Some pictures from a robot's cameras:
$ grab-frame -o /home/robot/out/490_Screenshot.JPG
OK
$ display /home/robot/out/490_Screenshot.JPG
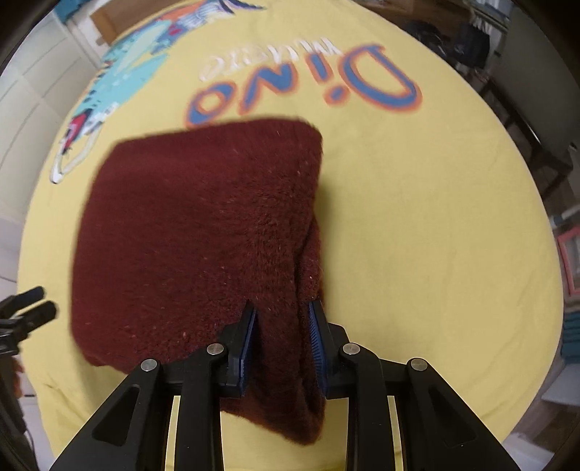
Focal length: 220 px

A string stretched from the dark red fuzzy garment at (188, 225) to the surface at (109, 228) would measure 0.08 m.
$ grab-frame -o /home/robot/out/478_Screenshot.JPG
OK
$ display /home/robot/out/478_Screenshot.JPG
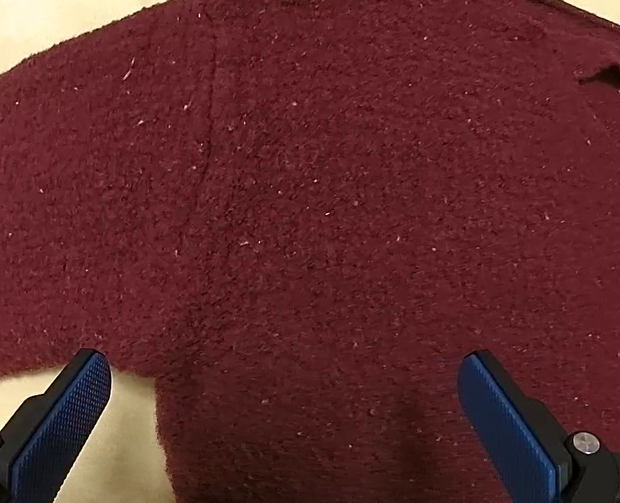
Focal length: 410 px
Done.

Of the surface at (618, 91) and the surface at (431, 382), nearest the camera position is the surface at (431, 382).
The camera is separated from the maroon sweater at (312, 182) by 0.16 m.
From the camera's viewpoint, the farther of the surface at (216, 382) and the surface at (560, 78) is the surface at (560, 78).
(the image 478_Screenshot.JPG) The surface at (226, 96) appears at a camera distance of 0.16 m.
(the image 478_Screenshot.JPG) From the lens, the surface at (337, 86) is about 0.17 m away.
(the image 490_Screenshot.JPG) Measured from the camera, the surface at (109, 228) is 0.14 m away.
